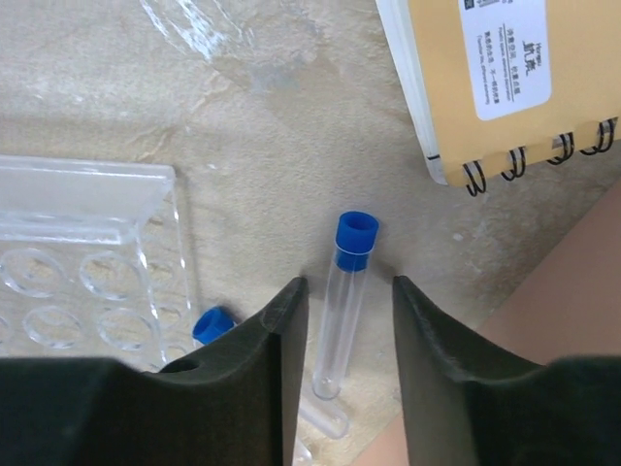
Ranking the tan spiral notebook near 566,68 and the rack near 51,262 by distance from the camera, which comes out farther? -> The rack.
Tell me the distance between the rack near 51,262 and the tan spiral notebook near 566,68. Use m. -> 0.166 metres.
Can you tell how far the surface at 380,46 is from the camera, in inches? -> 4.4 inches.
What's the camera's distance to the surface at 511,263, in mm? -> 146 millimetres.
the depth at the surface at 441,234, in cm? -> 14.0 centimetres.
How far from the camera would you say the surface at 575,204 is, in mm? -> 133 millimetres.
